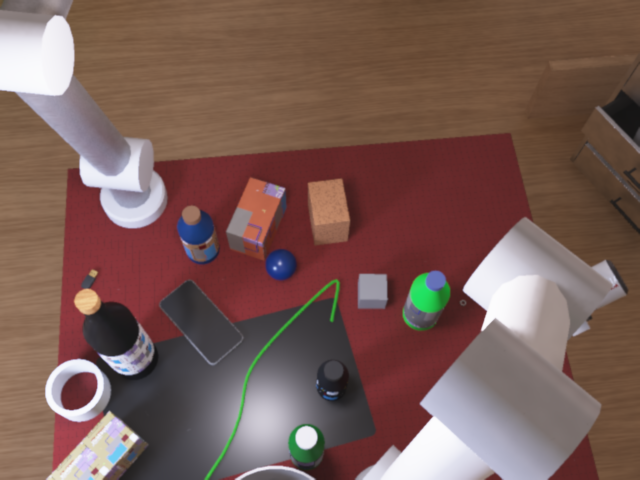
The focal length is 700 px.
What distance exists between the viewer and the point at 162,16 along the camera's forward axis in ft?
8.25

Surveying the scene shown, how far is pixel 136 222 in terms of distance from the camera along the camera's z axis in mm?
1291

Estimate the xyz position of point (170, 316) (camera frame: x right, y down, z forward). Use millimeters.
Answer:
(-263, 135, 1234)

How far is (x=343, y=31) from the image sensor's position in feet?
8.20

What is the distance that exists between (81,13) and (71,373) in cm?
174.1

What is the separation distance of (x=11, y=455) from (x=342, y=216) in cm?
124.9

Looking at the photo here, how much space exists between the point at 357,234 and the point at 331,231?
2.98 inches

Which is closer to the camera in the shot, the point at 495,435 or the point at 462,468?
the point at 495,435

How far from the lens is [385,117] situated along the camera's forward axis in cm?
234.8

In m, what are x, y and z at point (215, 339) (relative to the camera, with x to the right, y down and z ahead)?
(-0.182, 0.173, 1.218)

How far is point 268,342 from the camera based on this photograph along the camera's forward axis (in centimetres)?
122.1

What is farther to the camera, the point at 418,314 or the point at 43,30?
the point at 418,314

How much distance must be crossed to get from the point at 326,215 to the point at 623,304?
125.7cm

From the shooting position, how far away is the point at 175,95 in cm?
237.3

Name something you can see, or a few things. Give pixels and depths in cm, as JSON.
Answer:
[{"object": "ball", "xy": [281, 264], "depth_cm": 122.9}]

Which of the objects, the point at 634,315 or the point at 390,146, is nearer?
the point at 390,146

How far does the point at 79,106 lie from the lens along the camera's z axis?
3.058 feet

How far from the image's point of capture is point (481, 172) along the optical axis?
1376 mm
